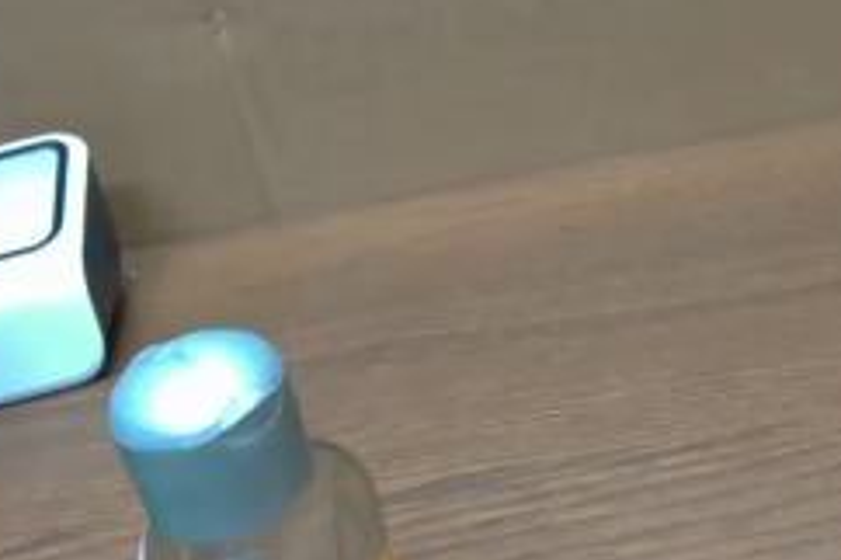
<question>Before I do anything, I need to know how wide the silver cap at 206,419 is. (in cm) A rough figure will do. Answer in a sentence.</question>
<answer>From the image, the width of the silver cap at 206,419 is estimated at 3 centimetres.</answer>
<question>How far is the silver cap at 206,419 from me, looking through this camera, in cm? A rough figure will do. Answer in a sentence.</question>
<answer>As far as I can tell, the silver cap at 206,419 is 18 centimetres from the camera.</answer>
